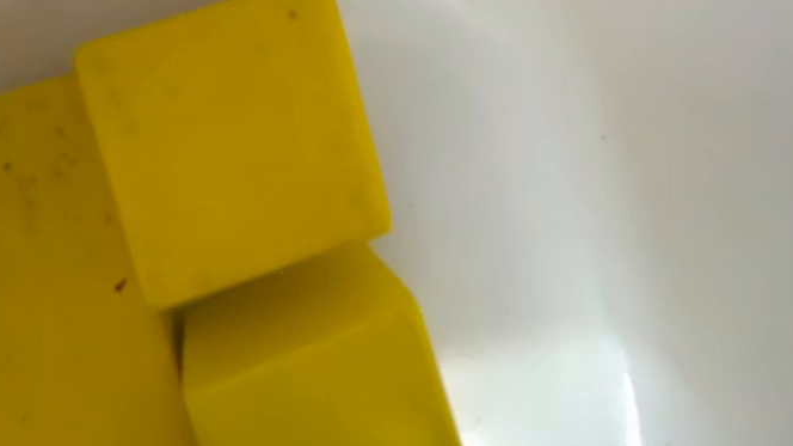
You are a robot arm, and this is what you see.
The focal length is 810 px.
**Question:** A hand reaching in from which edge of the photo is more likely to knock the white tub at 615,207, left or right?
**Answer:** Right

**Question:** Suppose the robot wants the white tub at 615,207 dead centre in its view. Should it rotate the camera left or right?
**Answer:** Right

